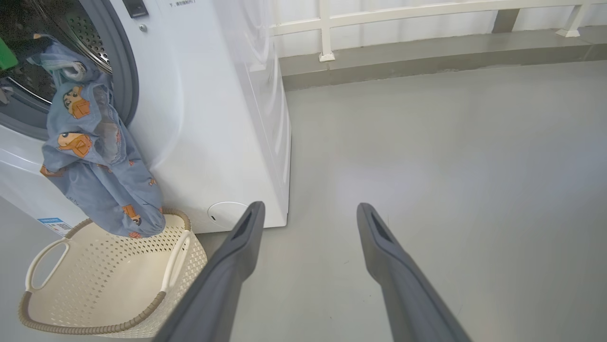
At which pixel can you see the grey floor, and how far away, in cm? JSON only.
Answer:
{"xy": [426, 166], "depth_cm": 58.9}

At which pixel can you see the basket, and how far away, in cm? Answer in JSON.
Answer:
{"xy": [109, 328], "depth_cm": 29.5}

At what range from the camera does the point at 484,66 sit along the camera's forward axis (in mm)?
892

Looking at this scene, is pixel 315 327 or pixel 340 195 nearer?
pixel 315 327

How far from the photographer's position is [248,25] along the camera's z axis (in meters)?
0.332

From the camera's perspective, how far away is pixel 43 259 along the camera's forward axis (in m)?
0.384

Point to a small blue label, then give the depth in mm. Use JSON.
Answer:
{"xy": [52, 223], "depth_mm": 484}

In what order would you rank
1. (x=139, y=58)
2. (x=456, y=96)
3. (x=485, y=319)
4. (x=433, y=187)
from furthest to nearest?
(x=456, y=96), (x=433, y=187), (x=485, y=319), (x=139, y=58)

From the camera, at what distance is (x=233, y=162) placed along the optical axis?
367 mm

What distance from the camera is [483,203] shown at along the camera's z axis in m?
0.489

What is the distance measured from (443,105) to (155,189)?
0.846m

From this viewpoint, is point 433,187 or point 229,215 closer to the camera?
point 229,215

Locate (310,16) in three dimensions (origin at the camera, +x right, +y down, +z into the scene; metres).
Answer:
(0.030, -0.573, 0.859)

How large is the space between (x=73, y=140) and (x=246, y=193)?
0.251 metres

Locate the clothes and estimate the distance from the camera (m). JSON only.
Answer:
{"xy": [89, 157], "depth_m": 0.313}

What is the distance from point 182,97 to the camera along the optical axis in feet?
0.965

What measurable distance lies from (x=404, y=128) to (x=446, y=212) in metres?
0.312

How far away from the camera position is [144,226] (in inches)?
15.42

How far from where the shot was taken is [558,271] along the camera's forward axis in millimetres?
368

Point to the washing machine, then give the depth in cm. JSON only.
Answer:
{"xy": [203, 118], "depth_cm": 31.1}

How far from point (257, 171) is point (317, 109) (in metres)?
0.532

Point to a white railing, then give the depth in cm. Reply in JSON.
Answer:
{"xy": [327, 29], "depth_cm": 86.5}

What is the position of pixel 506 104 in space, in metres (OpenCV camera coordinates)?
(0.658, -0.212, 0.728)
